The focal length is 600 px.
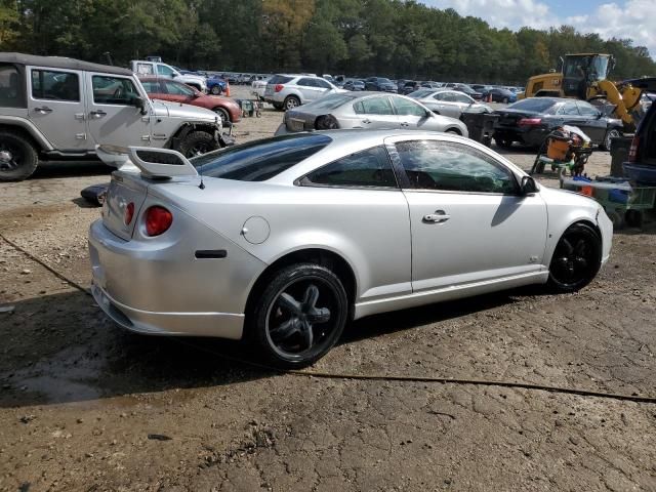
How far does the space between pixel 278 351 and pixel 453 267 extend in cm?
149

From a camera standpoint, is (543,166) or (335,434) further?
(543,166)

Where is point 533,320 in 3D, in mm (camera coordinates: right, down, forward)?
(1623, 587, 4742)

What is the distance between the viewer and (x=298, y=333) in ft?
12.3

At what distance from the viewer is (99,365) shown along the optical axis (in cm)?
378

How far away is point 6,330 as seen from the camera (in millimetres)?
4223

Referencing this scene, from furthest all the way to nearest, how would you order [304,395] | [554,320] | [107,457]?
1. [554,320]
2. [304,395]
3. [107,457]

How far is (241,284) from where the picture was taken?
3449mm

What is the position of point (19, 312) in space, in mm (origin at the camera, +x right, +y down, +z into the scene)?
(-2328, 500, 4539)

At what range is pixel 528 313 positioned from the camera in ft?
16.0

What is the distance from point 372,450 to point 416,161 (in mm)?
2150

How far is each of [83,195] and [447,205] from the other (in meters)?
5.88

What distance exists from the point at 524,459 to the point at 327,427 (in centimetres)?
100

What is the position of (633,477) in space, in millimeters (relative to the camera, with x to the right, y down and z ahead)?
(1469, 1109, 2883)

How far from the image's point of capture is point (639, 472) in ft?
9.59

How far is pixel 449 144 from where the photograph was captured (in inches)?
178

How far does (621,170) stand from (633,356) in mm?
7432

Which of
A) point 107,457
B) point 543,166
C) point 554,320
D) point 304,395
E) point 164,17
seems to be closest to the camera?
point 107,457

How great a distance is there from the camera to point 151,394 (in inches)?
136

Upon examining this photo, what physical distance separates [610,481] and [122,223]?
2973 millimetres

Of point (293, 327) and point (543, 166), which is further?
point (543, 166)

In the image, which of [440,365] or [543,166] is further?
[543,166]

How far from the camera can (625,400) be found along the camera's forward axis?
3.60 meters
